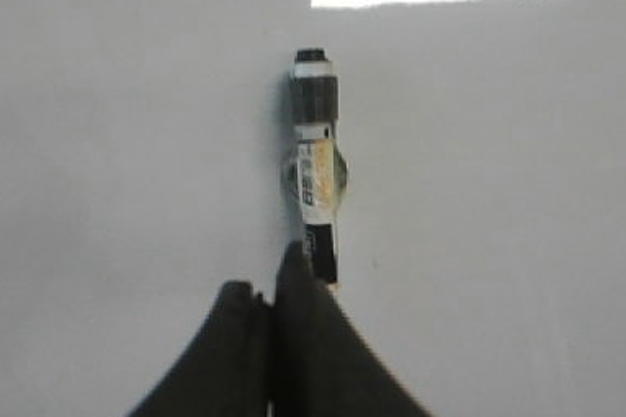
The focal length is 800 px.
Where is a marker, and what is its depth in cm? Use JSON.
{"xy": [317, 167], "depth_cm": 34.8}
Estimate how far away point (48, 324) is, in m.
0.381
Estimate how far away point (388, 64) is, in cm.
36.5
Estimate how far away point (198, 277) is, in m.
0.380
